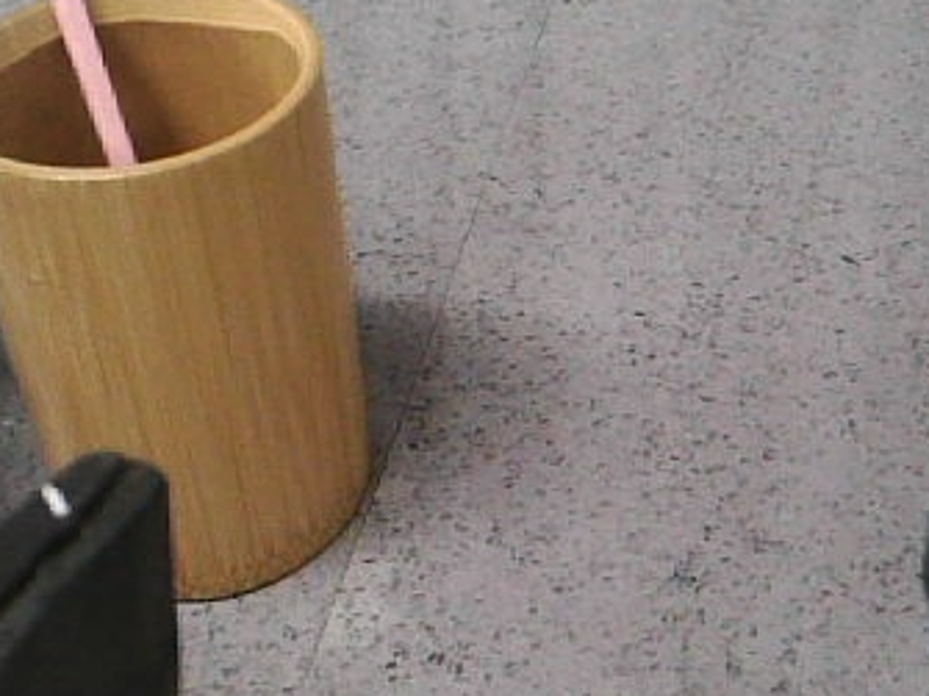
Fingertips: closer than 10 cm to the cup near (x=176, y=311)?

No

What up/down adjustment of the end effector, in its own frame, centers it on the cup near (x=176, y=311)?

Down by 5.8 cm

